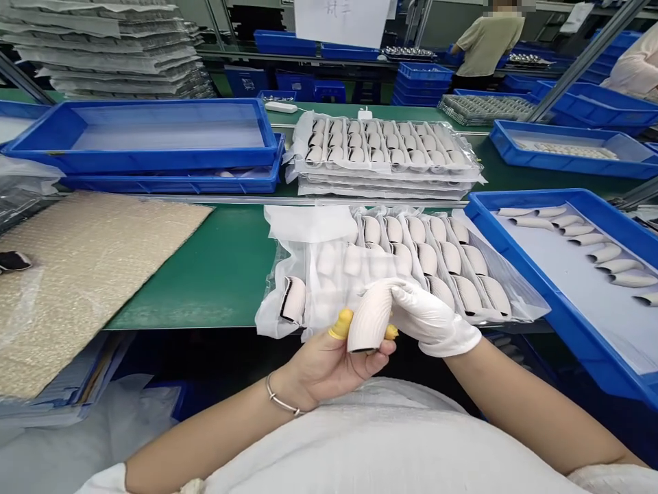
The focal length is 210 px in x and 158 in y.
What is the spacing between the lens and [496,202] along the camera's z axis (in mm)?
581

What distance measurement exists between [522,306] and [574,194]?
556mm

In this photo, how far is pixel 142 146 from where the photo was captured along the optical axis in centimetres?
78.0

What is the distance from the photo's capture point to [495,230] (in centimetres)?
47.0

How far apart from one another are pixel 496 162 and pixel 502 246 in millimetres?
804

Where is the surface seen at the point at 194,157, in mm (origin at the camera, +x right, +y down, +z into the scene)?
(-351, -310, 595)

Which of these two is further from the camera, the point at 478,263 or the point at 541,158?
the point at 541,158

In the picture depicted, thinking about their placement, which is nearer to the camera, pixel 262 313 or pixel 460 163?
pixel 262 313

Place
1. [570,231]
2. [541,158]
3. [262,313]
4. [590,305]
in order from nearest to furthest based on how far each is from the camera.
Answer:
1. [262,313]
2. [590,305]
3. [570,231]
4. [541,158]

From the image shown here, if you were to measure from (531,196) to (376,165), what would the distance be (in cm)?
49.4

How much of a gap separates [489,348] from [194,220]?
0.654 metres

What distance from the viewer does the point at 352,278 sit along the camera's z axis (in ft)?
1.379

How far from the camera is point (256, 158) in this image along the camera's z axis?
0.626 m

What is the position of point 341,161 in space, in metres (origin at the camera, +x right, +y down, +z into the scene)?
(0.031, -0.275, 0.522)

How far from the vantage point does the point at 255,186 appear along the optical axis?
0.608m

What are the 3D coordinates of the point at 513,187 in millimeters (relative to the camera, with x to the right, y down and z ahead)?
(899, -385, 969)

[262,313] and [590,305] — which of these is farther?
[590,305]

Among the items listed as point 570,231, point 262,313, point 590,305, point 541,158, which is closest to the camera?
point 262,313

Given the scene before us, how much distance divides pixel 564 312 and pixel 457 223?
301 mm

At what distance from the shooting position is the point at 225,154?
1.986 feet

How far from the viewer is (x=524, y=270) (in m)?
0.405

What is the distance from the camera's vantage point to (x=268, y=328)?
330 mm

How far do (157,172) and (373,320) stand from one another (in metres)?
0.807
